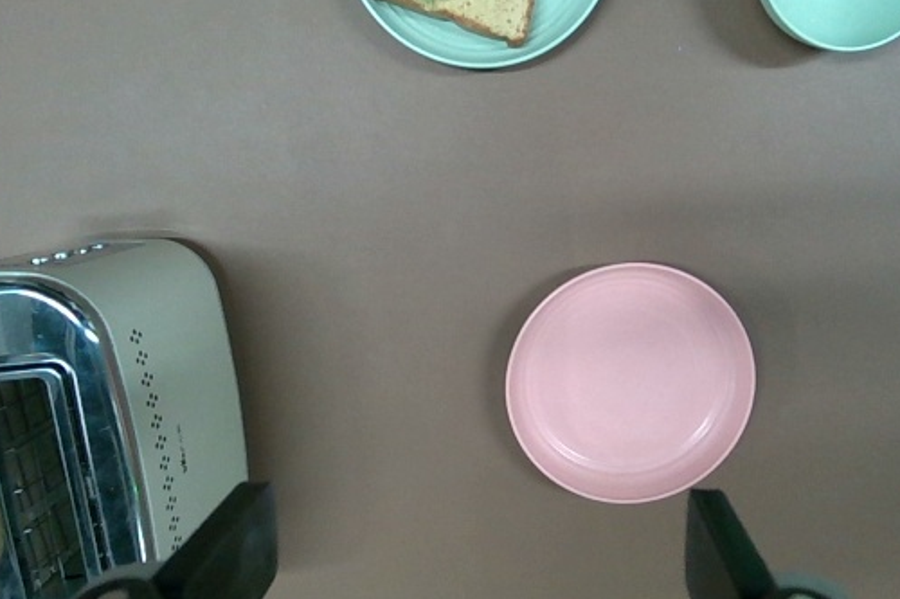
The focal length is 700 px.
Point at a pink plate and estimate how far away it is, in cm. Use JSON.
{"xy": [630, 389], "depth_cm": 57.0}
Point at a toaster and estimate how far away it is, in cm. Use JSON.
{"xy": [94, 398], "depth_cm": 37.8}
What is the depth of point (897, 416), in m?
0.588
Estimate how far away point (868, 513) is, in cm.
60.1
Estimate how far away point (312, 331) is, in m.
0.552
